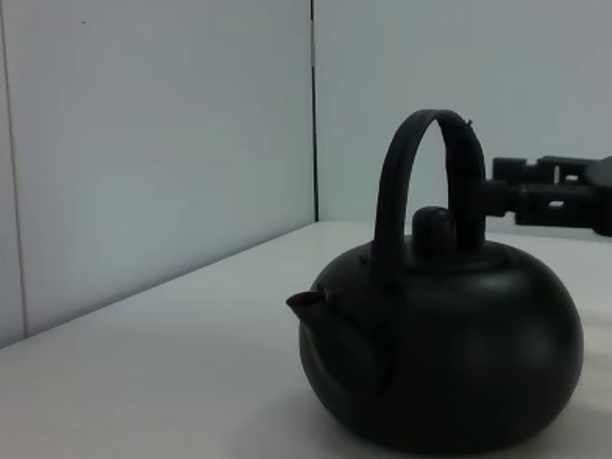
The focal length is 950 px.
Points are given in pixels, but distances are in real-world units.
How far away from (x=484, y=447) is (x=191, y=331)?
259 millimetres

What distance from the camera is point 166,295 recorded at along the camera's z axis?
0.74 m

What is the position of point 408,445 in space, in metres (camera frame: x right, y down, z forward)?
(0.046, 0.099, 0.448)

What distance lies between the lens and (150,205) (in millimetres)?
760

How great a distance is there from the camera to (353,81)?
0.95 m

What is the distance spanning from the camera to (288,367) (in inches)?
22.81

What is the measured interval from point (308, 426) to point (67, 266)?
26.8 centimetres

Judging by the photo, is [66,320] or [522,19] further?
[522,19]

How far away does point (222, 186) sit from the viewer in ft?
2.77

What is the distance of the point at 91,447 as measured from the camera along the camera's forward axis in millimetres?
476

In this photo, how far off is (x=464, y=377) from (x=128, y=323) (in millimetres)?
312

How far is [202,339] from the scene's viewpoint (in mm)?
633

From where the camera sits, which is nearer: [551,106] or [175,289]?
[175,289]

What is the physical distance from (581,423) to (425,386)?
0.11m

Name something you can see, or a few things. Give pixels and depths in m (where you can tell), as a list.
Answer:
- pale panelled wall [119, 42]: 0.706 m
- handle [417, 161]
- teapot [448, 350]: 0.429 m

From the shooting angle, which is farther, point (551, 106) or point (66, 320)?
point (551, 106)

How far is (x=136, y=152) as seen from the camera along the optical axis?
0.74m

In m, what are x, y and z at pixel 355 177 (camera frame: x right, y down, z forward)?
(0.050, -0.053, 0.972)
